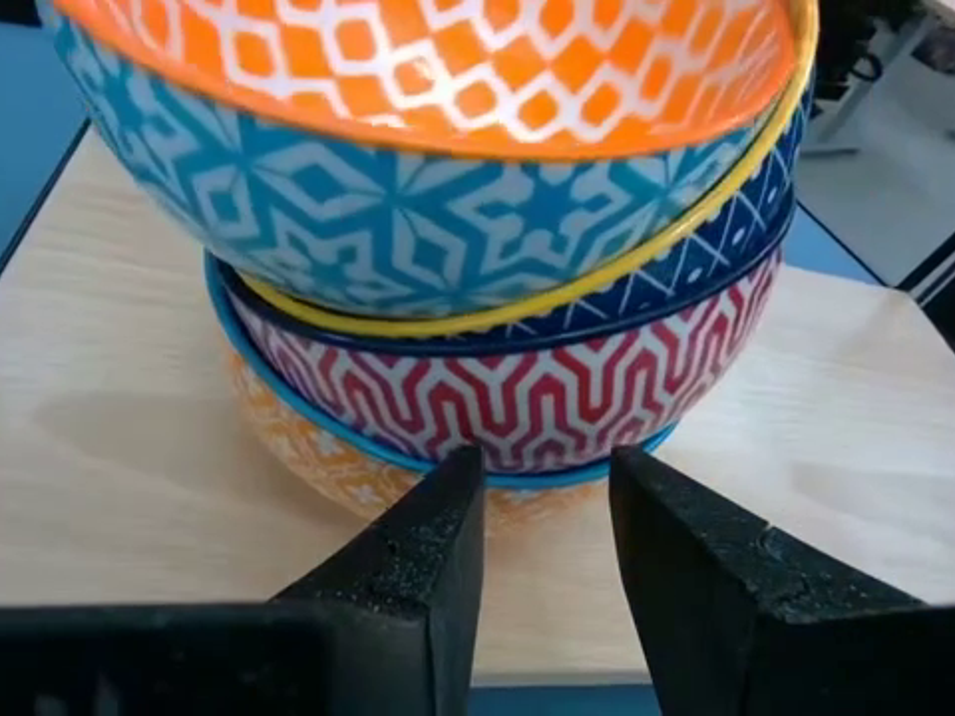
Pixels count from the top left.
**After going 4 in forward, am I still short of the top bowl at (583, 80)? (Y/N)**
N

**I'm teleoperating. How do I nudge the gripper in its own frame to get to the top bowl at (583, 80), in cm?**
Right 1.0 cm; up 6.6 cm; forward 5.7 cm

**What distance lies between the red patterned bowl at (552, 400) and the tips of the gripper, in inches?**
0.5 in

